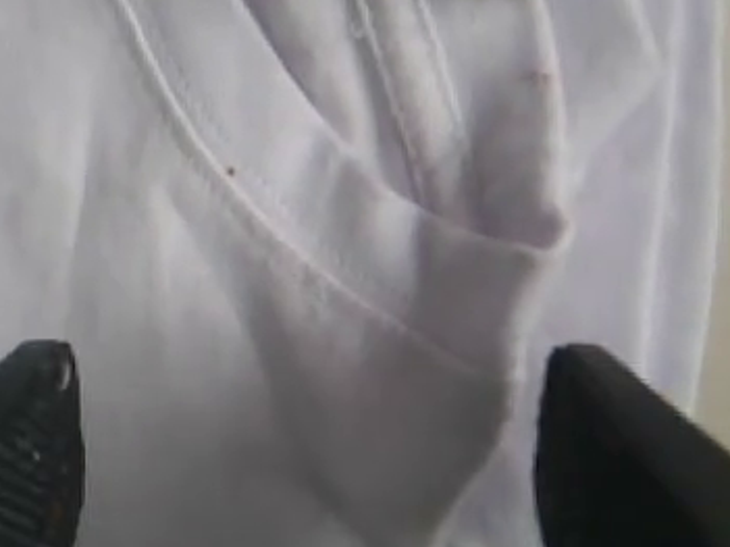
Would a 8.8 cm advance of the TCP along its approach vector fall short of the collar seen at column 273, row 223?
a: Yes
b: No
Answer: b: No
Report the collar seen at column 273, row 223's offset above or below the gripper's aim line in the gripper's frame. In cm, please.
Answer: up 0.3 cm
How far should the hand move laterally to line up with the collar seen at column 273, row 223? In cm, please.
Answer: left 0.4 cm
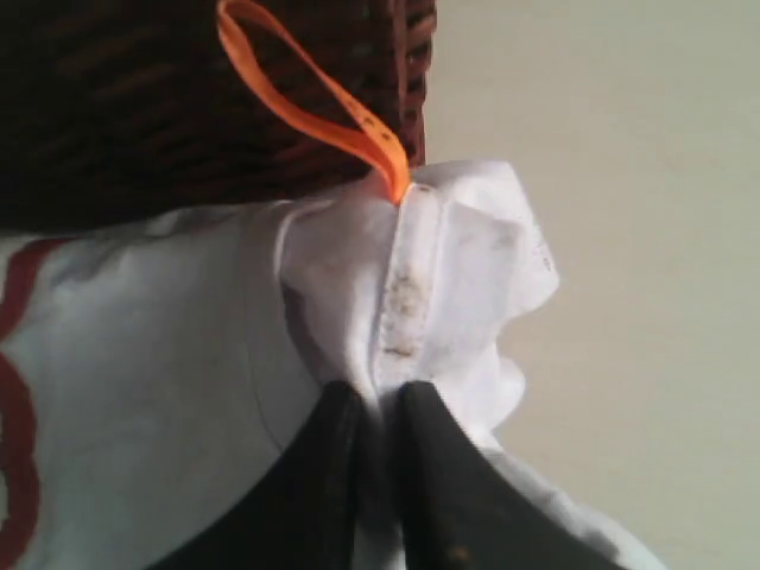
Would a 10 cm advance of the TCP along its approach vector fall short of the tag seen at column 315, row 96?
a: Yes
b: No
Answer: b: No
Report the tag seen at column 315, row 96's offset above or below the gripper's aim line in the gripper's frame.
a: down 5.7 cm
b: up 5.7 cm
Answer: b: up 5.7 cm
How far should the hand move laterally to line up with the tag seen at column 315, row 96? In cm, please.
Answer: left 1.7 cm
